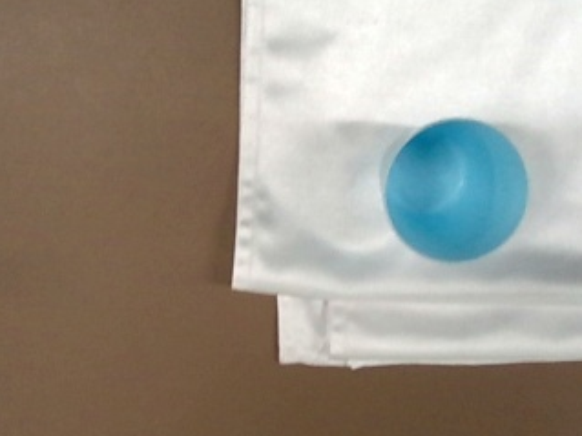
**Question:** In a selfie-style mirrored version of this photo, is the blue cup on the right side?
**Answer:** no

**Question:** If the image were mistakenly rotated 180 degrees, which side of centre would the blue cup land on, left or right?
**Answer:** left

